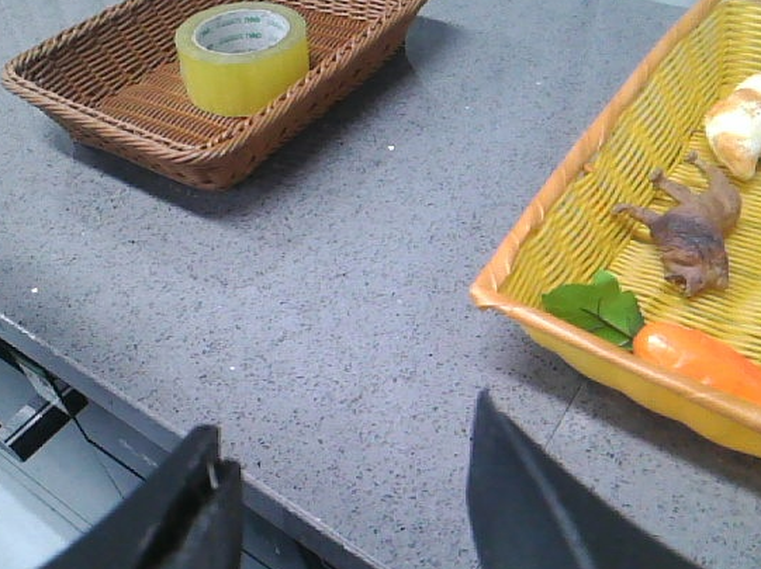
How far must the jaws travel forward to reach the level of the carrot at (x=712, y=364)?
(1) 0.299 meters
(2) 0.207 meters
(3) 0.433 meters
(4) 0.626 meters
(2)
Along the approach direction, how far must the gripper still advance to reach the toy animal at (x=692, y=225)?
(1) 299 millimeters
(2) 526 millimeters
(1)
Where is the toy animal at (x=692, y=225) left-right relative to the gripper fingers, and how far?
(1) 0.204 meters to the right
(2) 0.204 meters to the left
(1)
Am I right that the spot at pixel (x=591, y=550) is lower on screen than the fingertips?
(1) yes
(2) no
(1)
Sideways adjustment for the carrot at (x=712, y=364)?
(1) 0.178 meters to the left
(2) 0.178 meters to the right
(2)
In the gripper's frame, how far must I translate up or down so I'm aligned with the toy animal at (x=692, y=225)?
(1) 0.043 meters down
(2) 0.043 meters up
(1)
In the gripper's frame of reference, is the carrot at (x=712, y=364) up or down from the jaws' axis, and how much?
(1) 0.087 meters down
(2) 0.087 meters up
(1)
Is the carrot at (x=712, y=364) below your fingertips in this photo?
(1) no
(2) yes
(1)
